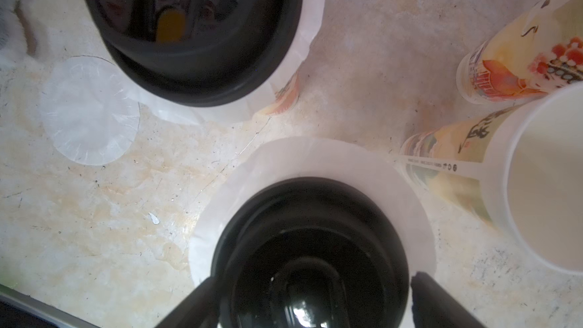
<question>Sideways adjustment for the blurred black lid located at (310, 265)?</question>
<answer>left by 2 millimeters</answer>
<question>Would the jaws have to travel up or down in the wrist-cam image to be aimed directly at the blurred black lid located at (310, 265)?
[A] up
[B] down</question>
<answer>[A]</answer>
